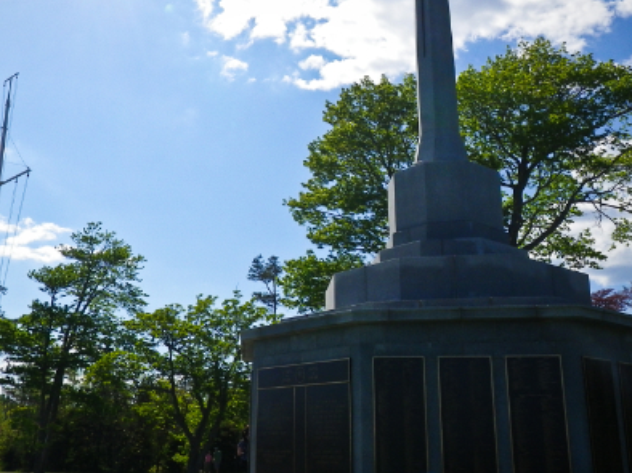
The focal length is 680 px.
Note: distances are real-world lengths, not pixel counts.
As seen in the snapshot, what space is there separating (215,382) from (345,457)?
895 inches

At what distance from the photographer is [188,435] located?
112ft

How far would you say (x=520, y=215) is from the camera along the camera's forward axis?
26657 millimetres

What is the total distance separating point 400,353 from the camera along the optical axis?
12.1 m

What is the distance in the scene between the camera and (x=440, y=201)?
1411cm

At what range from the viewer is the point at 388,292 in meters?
13.1

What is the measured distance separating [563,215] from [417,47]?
1399 centimetres

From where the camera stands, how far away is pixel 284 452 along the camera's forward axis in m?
13.2

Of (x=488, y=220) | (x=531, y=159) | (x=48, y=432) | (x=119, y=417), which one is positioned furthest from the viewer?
(x=119, y=417)

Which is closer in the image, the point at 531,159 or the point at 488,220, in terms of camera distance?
the point at 488,220

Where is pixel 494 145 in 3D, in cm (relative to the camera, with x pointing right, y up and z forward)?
(681, 352, 2656)

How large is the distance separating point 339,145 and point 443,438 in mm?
17655

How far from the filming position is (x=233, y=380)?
34.1m

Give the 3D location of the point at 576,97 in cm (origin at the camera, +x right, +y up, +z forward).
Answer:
(952, 515, 2560)

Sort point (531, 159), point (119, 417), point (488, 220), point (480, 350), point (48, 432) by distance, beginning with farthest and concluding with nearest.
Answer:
point (119, 417) → point (48, 432) → point (531, 159) → point (488, 220) → point (480, 350)

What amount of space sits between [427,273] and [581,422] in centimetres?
345

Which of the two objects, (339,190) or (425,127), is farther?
(339,190)

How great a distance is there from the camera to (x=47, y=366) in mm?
35507

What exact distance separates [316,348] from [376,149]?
51.5 ft

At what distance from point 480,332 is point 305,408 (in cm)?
350

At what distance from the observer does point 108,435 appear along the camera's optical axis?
165 ft

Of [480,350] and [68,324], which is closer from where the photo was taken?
[480,350]

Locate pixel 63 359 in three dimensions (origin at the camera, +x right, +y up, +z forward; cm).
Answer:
(-1362, -667, 3614)
